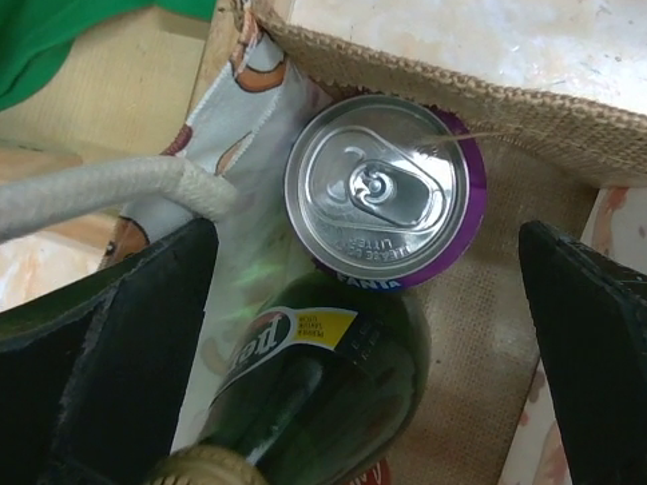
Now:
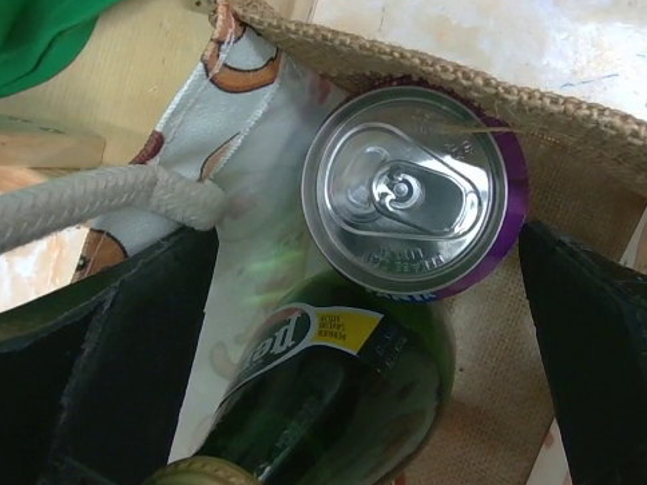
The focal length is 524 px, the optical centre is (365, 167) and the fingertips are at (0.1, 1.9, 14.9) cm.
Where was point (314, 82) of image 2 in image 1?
[309, 87]
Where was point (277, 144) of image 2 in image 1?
[273, 146]
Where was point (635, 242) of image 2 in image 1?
[591, 224]
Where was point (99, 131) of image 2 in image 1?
[76, 149]
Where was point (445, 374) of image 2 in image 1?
[421, 364]
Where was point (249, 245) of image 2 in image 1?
[242, 245]
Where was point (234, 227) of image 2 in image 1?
[232, 227]
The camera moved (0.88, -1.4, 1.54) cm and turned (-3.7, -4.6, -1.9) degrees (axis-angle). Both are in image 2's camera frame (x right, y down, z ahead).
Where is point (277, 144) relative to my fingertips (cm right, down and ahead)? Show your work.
Same point in image 1: (273, 146)
Lens distortion: small
Without the rotation = (273, 146) rotated by (3.7, 4.6, 1.9) degrees = (317, 110)
Shift in x = 317 − 277 = 40 px
Pixels from centre = 317 − 365 = -48 px
Depth = (focal length × move right − pixels from centre × move ahead) ÷ shift = (524 × 0.88 − (-48) × 1.54) ÷ 40 = (461.12 − (-73.92)) ÷ 40 = 535.04 ÷ 40 = 13.4 cm
Right of the camera = (x − centre x) × depth ÷ focal length = (277 − 365) × 13.4 ÷ 524 = -2.3 cm
Down from the camera = (y − centre y) × depth ÷ focal length = (144 − 167) × 13.4 ÷ 524 = -0.6 cm
From the fingertips = (right, down, depth) − fingertips = (-2.3, -0.6, 13.4) − (0.1, 1.9, 14.9) = (-2.4, -2.5, -1.5) cm
Would closing now pinch that exact spot? no
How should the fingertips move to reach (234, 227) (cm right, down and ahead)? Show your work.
Same point in image 1: (232, 227)
Lens distortion: small
Without the rotation = (232, 227) rotated by (3.7, 4.6, 1.9) degrees = (275, 189)
Shift in x = 275 − 234 = 41 px
Pixels from centre = 275 − 365 = -90 px
Depth = (focal length × move right − pixels from centre × move ahead) ÷ shift = (524 × 0.88 − (-90) × 1.54) ÷ 41 = (461.12 − (-138.6)) ÷ 41 = 599.72 ÷ 41 = 14.6 cm
Right of the camera = (x − centre x) × depth ÷ focal length = (234 − 365) × 14.6 ÷ 524 = -3.6 cm
Down from the camera = (y − centre y) × depth ÷ focal length = (227 − 167) × 14.6 ÷ 524 = 1.7 cm
From the fingertips = (right, down, depth) − fingertips = (-3.6, 1.7, 14.6) − (0.1, 1.9, 14.9) = (-3.7, -0.2, -0.3) cm
Would closing now pinch that exact spot? maybe
